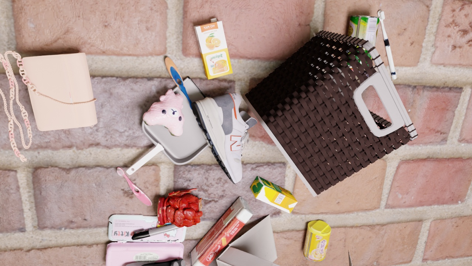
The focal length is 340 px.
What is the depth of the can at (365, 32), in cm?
81.9
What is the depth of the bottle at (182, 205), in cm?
85.6
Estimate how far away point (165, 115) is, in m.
0.732
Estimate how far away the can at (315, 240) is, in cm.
100.0
